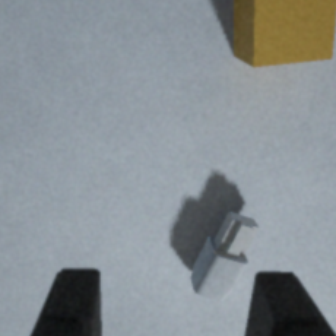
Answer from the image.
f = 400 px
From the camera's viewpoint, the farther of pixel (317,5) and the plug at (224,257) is the plug at (224,257).
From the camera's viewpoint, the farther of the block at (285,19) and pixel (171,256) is pixel (171,256).
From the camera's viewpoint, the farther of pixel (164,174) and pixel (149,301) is pixel (149,301).
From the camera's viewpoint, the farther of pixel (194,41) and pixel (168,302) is pixel (168,302).
